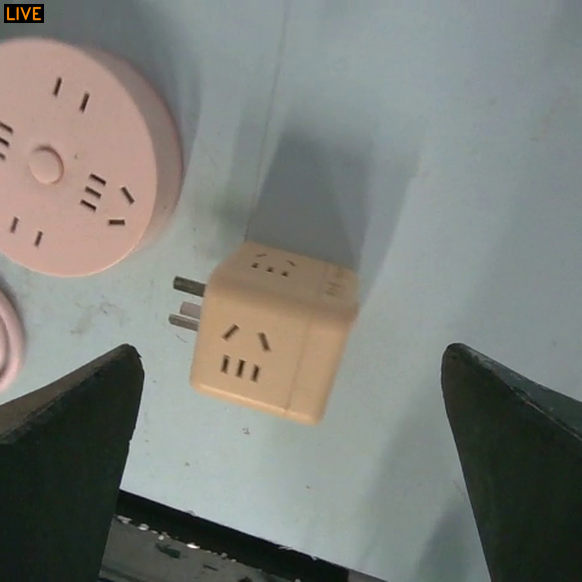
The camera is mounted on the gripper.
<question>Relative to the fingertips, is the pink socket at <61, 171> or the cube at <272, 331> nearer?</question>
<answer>the cube</answer>
